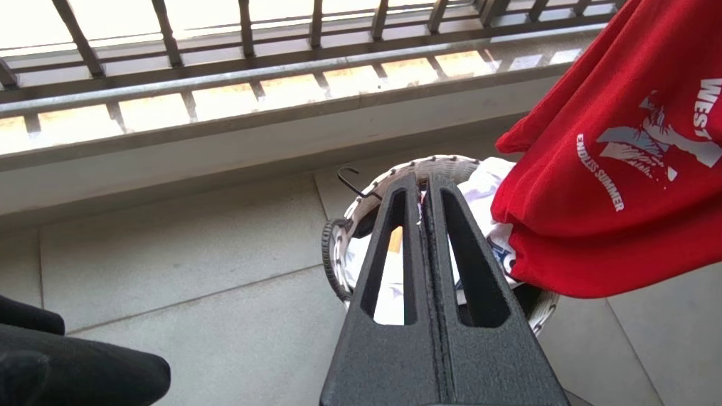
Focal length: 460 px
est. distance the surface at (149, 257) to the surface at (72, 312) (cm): 17.7
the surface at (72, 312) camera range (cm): 96.0
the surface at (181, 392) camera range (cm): 91.7
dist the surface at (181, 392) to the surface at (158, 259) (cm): 28.7
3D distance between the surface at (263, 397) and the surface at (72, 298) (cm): 44.5
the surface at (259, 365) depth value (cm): 95.2
